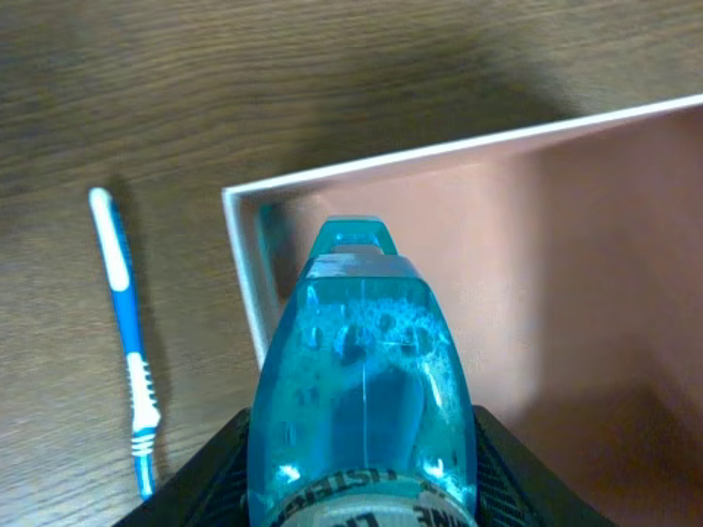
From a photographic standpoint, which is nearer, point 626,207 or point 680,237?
point 680,237

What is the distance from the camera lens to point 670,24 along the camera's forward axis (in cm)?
24.9

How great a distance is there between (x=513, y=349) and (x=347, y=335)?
20.8cm

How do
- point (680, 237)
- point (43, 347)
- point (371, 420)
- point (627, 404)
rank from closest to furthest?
point (371, 420) → point (680, 237) → point (43, 347) → point (627, 404)

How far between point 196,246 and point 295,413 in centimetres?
18.8

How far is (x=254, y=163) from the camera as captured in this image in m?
0.24

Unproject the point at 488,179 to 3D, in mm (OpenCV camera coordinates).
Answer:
(72, -44, 246)

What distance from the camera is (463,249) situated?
24.8 cm

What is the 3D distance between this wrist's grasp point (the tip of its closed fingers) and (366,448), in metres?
0.03

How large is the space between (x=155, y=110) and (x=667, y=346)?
0.936 ft

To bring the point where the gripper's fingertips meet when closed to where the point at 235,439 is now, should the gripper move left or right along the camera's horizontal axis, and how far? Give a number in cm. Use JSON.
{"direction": "left", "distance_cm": 2.1}

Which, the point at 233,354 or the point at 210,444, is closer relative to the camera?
the point at 210,444

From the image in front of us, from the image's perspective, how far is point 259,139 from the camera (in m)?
0.24

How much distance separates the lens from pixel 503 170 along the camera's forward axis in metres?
0.25

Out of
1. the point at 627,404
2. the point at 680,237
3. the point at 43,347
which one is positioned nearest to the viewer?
the point at 680,237

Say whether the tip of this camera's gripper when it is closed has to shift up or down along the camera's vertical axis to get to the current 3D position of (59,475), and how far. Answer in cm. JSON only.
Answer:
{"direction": "down", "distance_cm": 7.3}

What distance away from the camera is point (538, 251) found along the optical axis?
9.90 inches

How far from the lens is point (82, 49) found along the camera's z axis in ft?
0.76

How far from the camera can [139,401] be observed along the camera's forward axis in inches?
9.12

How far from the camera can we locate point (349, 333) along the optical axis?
6.9cm

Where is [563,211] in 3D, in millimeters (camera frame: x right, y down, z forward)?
(114, -28, 251)

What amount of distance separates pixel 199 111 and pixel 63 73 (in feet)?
0.21

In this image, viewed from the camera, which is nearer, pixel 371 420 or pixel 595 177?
pixel 371 420

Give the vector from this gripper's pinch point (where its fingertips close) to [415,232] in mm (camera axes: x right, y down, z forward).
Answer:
(31, -50, 150)

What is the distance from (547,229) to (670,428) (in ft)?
0.42

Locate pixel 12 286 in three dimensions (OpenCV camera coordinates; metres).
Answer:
(-0.165, 0.011, 0.235)
